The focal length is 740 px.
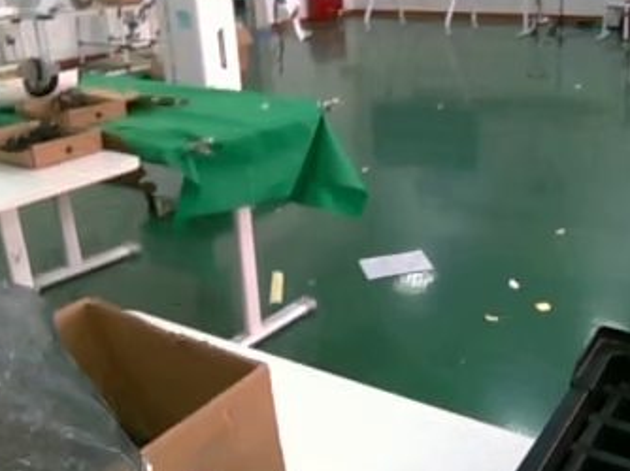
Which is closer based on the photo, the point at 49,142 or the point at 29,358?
the point at 29,358

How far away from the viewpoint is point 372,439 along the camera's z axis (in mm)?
755

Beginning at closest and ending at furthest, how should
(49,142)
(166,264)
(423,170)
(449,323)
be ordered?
1. (49,142)
2. (449,323)
3. (166,264)
4. (423,170)

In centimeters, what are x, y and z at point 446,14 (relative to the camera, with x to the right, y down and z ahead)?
(132.6, -225.1, 728.8)

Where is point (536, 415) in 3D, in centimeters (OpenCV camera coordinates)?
(56.8, 46.2, 186.3)

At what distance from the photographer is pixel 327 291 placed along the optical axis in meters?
2.597

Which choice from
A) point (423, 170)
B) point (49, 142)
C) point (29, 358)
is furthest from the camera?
point (423, 170)

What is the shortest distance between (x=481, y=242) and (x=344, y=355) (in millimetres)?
917

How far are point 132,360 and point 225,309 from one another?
1.829m

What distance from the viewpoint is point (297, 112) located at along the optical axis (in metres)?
2.166

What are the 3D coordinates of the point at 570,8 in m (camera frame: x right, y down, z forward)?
(2.410, -2.153, 6.625)

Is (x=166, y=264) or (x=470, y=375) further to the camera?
(x=166, y=264)

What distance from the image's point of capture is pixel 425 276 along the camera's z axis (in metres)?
2.635

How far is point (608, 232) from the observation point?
2.824 metres

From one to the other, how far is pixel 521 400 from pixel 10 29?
5.472 m

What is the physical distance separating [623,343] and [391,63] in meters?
5.784

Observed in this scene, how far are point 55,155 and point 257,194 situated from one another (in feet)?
1.712

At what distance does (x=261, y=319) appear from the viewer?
7.924 feet

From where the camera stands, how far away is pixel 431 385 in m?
2.031

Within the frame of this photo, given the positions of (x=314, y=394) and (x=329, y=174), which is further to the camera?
(x=329, y=174)

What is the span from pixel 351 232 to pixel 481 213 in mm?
571

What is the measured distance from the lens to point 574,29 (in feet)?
22.598

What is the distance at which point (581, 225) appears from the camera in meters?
2.904
